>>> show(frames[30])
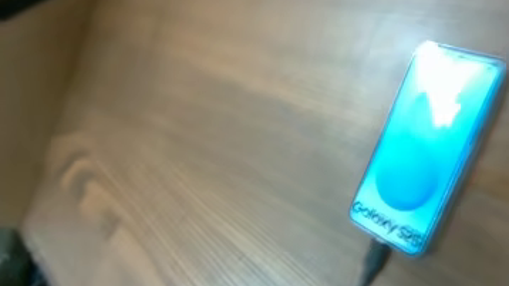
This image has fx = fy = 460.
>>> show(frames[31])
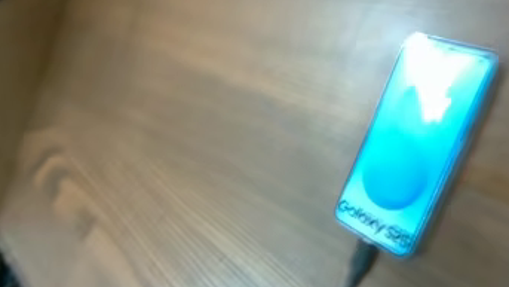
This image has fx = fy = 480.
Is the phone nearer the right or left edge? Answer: right
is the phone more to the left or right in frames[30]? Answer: right
